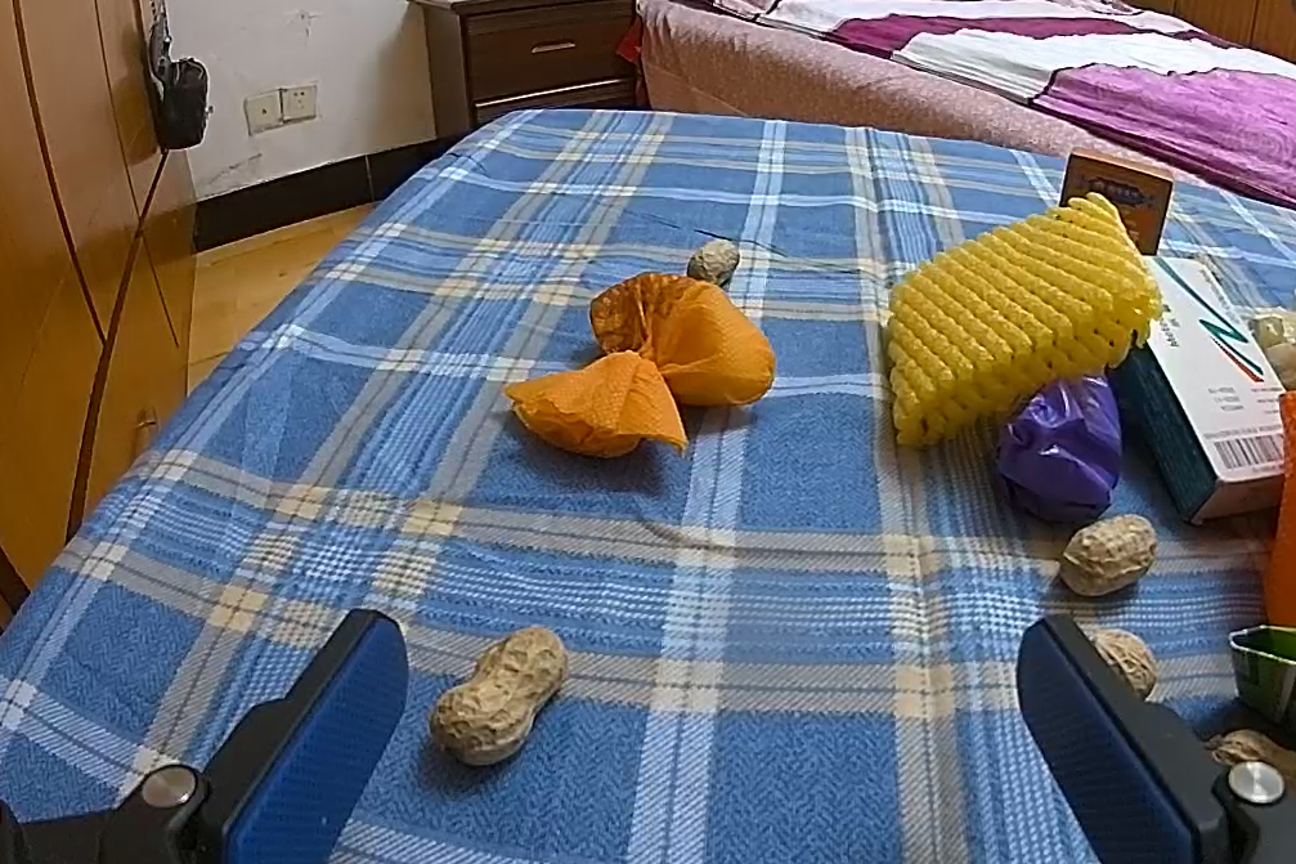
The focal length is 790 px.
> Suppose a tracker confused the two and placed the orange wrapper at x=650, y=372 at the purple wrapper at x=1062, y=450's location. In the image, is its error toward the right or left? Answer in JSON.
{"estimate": "right"}
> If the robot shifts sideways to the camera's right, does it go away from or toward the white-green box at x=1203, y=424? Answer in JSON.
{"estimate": "toward"}
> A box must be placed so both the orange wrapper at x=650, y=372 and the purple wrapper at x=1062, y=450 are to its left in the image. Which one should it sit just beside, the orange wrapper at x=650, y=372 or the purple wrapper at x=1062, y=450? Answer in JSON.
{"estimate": "the purple wrapper"}
